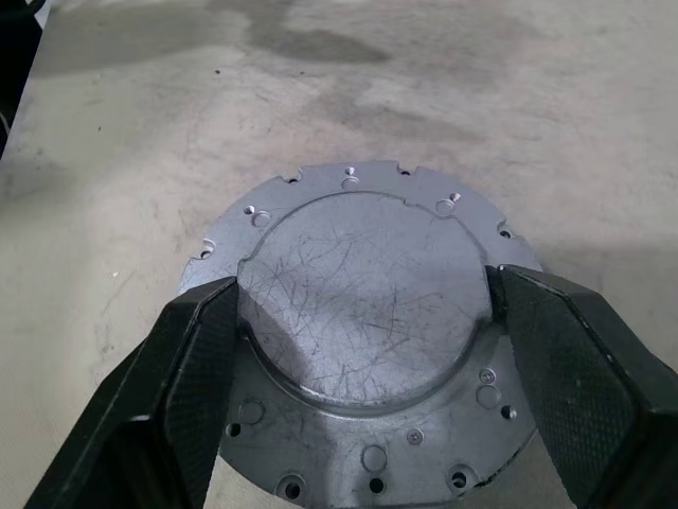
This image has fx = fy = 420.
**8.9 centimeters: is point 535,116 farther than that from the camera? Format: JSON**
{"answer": true}

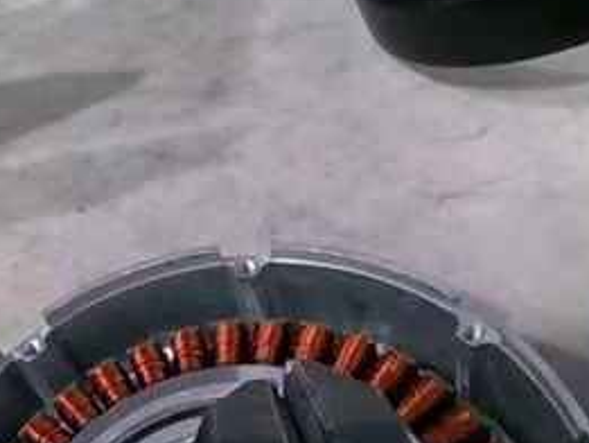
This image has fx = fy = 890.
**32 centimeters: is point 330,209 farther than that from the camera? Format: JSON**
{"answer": false}

